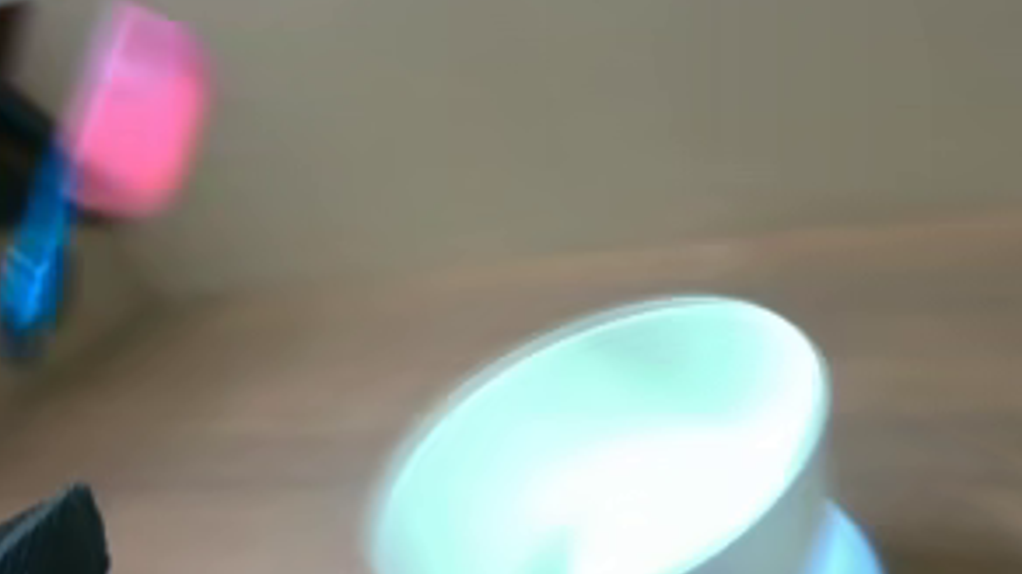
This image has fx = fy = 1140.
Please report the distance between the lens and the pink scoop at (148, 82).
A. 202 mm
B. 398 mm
B.
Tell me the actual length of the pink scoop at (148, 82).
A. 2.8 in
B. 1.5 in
A.
